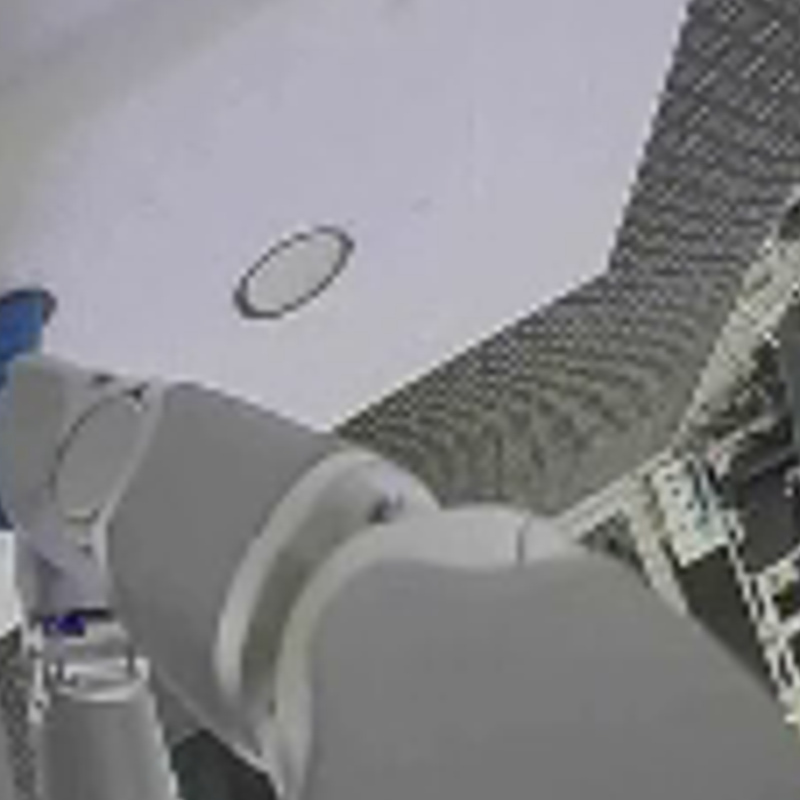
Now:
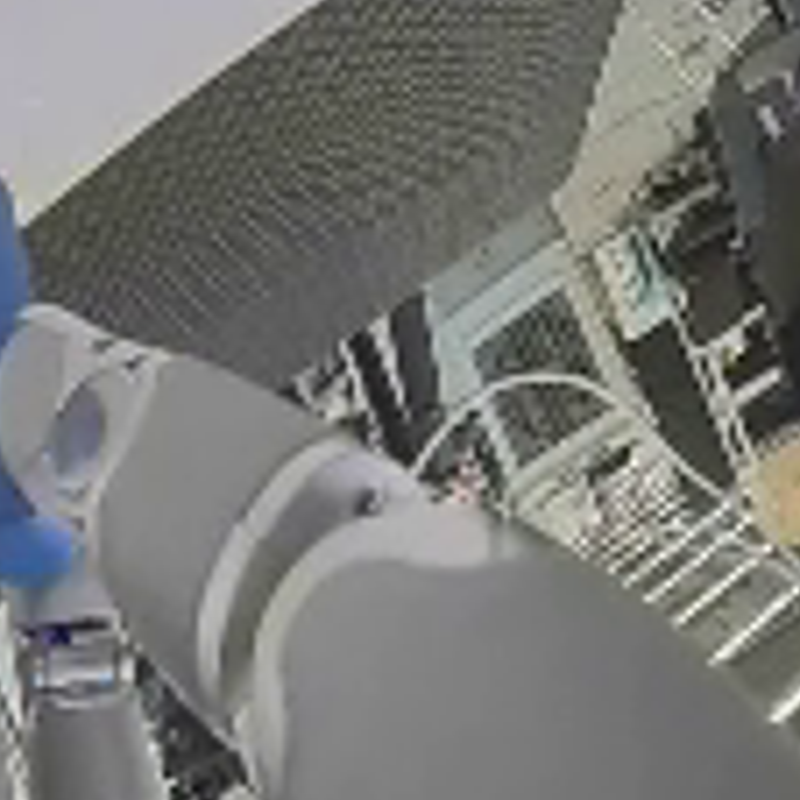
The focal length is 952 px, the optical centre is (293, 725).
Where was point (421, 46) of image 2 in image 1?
[585, 349]
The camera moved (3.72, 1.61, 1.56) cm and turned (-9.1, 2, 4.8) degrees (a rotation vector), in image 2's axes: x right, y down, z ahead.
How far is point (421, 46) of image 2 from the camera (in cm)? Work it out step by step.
In image 1: (585, 349)
Lens distortion: too large to triangulate
Depth by eye ≈ 27.4 cm
